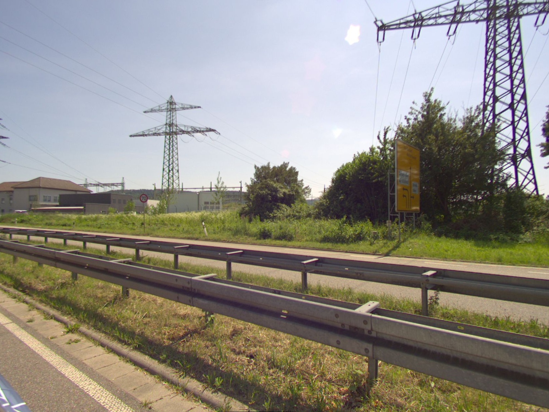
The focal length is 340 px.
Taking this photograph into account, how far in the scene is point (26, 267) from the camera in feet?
27.3

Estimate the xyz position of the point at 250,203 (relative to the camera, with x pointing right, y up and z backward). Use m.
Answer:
(-2.22, 0.23, -31.00)

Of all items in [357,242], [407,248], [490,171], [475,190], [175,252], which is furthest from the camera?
[475,190]

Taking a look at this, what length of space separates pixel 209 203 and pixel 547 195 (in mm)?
34015

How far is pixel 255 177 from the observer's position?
36.2 m

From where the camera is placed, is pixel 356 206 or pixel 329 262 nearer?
pixel 329 262

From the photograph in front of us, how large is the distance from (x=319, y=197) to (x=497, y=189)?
12.7 metres

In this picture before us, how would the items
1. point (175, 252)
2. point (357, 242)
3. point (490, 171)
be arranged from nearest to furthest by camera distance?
point (175, 252), point (357, 242), point (490, 171)

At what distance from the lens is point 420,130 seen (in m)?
23.0

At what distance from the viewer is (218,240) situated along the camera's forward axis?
21949 mm

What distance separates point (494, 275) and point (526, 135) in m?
21.4

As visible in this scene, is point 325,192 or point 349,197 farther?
point 325,192

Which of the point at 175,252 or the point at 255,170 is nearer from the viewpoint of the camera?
the point at 175,252

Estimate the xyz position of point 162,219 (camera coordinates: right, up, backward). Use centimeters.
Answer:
(-1200, -141, -3604)

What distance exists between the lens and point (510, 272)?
10.3 m

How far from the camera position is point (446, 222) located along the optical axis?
24208 millimetres

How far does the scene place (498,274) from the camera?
9.87 m

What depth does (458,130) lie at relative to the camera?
69.3 feet

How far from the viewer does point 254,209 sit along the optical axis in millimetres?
31198

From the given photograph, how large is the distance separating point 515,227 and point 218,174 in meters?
26.9

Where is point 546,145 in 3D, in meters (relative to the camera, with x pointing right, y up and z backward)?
(19.07, 4.10, -24.75)

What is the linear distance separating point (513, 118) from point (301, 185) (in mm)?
18618

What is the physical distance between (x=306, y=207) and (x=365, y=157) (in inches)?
289
